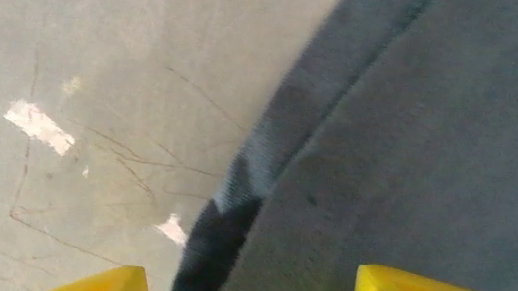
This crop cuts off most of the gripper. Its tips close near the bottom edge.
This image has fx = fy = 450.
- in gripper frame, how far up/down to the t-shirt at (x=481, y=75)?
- Up by 1.5 inches
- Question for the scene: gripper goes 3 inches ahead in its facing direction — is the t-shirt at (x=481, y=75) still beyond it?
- No
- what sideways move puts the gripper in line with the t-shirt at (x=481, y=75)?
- Right by 2.1 inches
